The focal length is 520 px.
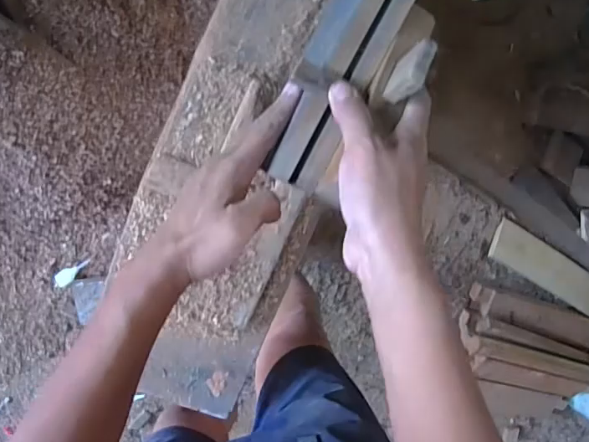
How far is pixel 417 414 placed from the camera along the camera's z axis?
33.7 centimetres

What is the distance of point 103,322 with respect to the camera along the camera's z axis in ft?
1.179

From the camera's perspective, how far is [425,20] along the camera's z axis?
1.367 feet

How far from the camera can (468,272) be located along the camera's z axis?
1.370m

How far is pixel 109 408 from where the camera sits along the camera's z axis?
1.109ft

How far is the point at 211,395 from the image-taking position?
2.012 feet

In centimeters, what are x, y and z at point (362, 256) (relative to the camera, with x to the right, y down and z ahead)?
(4.7, 2.3, 35.2)

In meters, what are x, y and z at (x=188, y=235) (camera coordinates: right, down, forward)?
(-0.077, 0.010, 0.375)

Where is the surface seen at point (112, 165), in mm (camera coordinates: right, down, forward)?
(-393, -133, 1082)

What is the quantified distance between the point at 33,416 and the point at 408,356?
27.2cm

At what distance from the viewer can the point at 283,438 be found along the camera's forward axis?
1.848 feet

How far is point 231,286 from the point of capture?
22.82 inches

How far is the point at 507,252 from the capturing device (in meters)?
1.372
